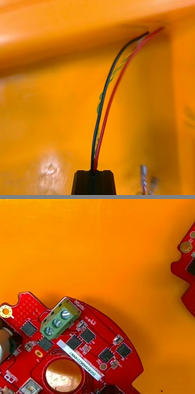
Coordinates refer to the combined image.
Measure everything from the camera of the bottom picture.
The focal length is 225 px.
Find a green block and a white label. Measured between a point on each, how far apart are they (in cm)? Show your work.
Green block: pixel (56, 322), depth ≈ 9.8 cm
White label: pixel (79, 359), depth ≈ 10.7 cm
Offset across the image ≈ 2.1 cm
Depth offset = 10.7 − 9.8 = 0.9 cm
Distance = √(offset across the image² + depth offset²) = √(2.1² + 0.9²) = 2.3 cm
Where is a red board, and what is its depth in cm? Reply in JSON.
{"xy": [96, 349], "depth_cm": 10.7}
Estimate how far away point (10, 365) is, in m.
0.106
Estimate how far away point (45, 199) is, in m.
0.110
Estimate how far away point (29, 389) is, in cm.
10.8
